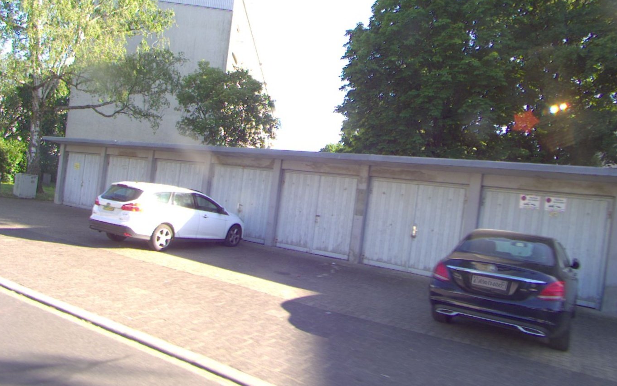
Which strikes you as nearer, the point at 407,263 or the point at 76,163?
the point at 407,263

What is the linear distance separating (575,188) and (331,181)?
5.86 metres

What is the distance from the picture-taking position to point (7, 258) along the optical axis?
7.60m

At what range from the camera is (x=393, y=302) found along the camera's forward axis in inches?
321

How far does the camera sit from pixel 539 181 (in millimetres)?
10052

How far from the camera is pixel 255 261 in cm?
1103

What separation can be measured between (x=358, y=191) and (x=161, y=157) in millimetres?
7830

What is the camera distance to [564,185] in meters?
9.80

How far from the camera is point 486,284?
18.8ft

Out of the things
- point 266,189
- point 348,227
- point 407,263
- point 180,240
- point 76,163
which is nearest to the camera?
point 180,240

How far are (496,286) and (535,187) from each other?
210 inches

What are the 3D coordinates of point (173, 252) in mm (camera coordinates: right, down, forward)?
(-3263, 1370, 10644)

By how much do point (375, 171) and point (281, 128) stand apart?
41.0 feet

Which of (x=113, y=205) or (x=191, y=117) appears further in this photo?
(x=191, y=117)

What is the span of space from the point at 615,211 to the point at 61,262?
1083 cm

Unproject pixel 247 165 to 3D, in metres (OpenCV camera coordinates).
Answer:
(-1.94, -0.85, 14.14)

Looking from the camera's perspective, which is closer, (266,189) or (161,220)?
(161,220)

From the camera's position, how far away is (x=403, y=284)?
9991 millimetres

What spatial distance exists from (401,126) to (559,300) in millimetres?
15110

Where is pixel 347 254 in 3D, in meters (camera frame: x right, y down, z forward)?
(1.07, 1.64, 12.29)

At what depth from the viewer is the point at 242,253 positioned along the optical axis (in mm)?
11822

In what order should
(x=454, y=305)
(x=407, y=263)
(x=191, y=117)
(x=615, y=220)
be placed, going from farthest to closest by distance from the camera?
(x=191, y=117), (x=407, y=263), (x=615, y=220), (x=454, y=305)

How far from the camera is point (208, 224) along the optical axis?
11578 mm
